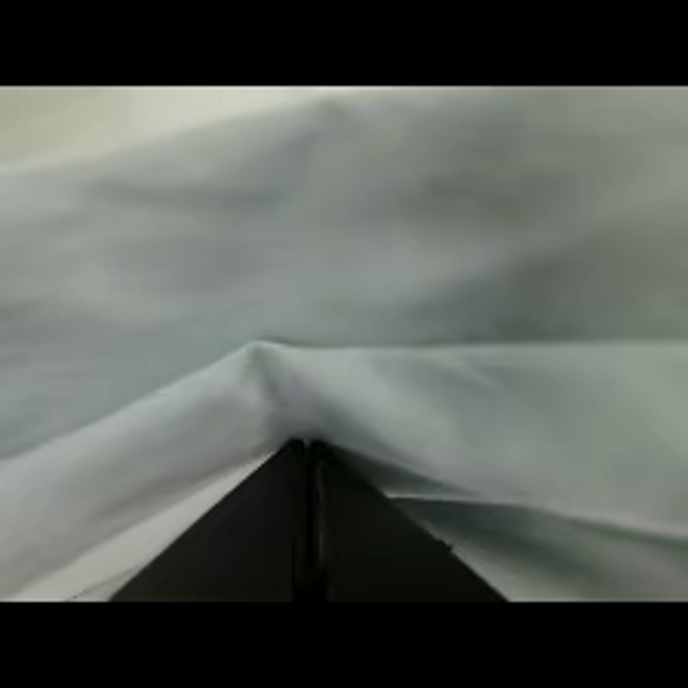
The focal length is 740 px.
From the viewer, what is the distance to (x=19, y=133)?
15.0 cm
